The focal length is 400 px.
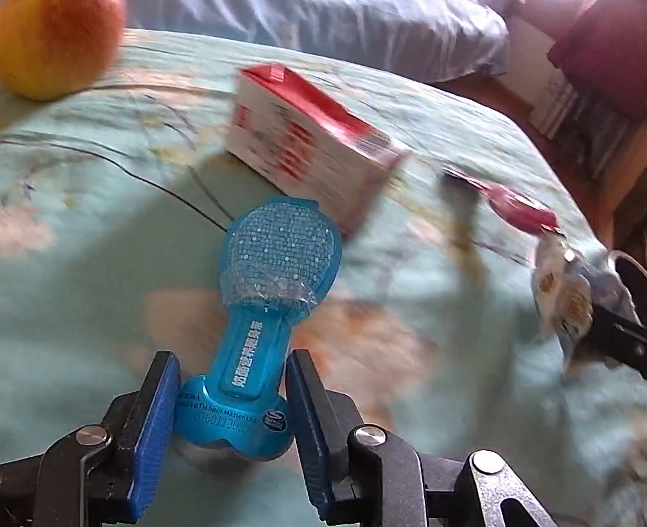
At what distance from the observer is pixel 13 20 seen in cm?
14.1

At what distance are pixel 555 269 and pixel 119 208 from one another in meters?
0.20

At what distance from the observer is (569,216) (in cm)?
30.1

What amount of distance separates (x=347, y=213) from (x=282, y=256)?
0.05 m

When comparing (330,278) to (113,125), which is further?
(113,125)

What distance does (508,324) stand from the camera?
0.19 metres

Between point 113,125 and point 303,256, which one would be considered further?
point 113,125

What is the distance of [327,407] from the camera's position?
91mm

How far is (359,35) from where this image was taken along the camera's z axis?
57.1cm

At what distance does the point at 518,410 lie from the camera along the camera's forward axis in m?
0.16

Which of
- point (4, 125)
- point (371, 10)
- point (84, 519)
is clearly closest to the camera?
point (84, 519)

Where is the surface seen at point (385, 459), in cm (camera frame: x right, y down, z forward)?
(1.4, 3.9, 7.4)

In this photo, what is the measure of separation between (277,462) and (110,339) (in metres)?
0.07

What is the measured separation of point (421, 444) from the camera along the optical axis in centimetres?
13.4

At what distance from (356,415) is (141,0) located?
1.342 ft

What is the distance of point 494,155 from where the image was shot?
316 mm

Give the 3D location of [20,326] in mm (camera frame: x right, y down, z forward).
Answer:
(-103, 23, 108)

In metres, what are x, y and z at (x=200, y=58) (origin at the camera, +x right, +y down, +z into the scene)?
(-0.088, -0.159, 0.270)

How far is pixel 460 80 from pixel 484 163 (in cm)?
115.8

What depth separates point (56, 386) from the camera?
0.10 metres

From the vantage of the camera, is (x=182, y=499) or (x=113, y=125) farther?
(x=113, y=125)

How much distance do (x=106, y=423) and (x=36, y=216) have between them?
4.37 inches

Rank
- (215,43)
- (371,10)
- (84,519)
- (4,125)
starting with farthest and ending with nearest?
(371,10)
(215,43)
(4,125)
(84,519)
